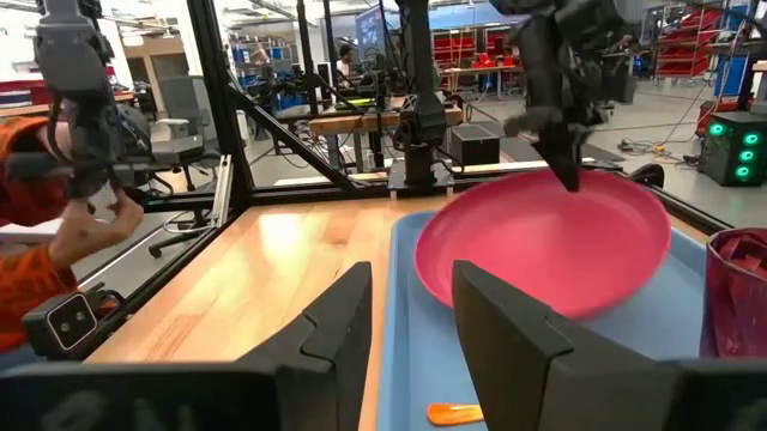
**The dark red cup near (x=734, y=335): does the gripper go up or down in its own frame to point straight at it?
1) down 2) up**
1

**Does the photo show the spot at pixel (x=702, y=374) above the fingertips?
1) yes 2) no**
2

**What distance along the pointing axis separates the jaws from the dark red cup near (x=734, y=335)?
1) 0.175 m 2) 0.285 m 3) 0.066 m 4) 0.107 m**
4

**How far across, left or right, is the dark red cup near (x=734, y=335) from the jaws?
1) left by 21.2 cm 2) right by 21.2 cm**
2

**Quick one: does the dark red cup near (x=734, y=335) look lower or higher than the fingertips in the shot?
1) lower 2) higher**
1

